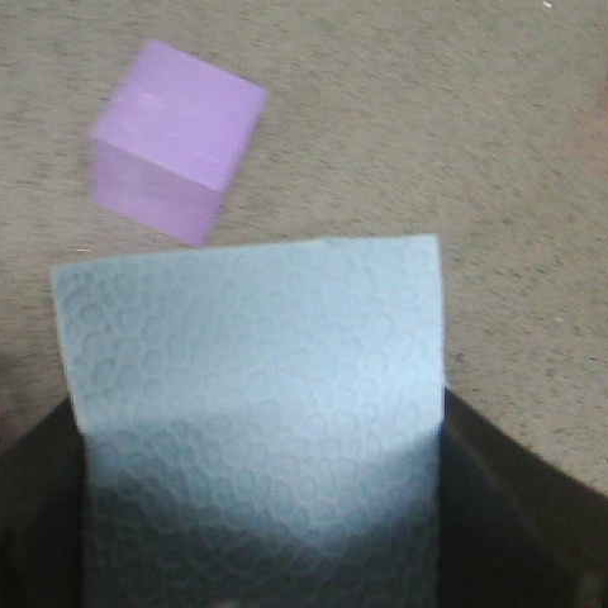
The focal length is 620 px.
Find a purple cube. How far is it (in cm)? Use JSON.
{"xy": [171, 136], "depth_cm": 26.6}
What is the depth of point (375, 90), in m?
0.38
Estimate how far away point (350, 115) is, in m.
0.37
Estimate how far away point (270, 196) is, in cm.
33.6
